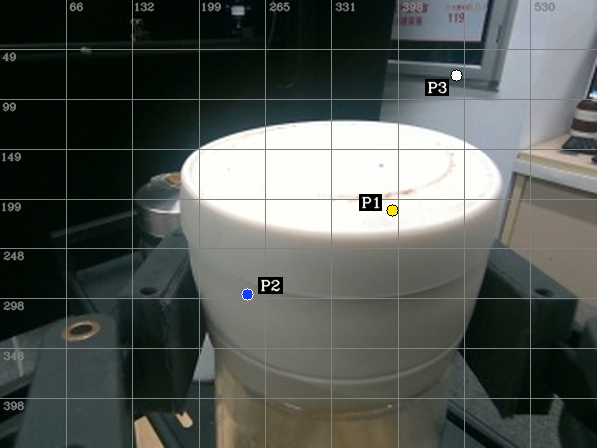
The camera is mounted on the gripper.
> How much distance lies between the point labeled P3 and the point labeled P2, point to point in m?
1.440 metres.
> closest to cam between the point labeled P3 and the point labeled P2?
The point labeled P2.
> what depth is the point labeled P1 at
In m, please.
0.061 metres.
